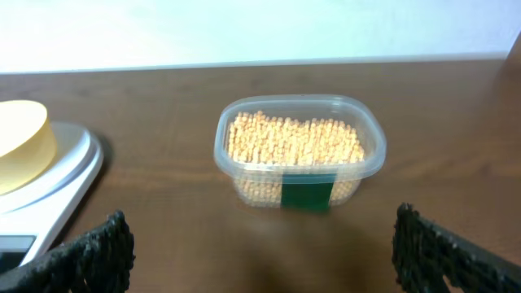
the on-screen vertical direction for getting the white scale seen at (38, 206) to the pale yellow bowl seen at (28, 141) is up
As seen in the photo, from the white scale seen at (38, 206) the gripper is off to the right.
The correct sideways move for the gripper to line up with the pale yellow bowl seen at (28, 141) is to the left.
